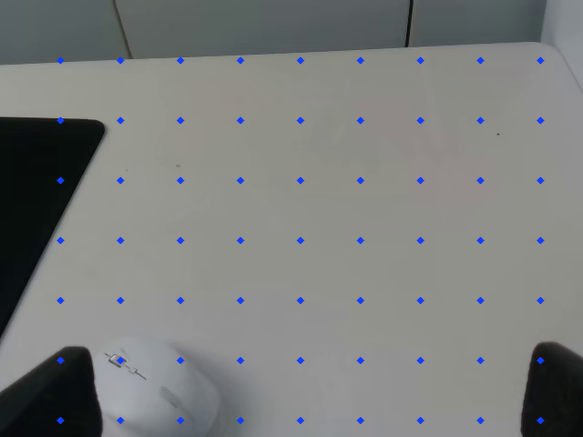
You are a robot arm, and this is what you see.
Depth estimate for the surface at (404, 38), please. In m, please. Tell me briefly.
Roughly 0.730 m.
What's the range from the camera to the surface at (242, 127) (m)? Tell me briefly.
0.563 m from the camera.
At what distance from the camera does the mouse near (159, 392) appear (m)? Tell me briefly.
0.343 m or so.
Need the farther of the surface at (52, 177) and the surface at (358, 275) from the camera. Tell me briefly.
Farther: the surface at (52, 177)
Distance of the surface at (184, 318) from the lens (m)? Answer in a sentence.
It's 0.419 m away.
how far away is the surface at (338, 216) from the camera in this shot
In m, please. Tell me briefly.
Somewhere near 0.482 m.
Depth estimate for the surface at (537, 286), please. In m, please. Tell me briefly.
0.431 m, roughly.
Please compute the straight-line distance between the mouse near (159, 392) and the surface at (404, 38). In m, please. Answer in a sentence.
It's about 0.564 m.
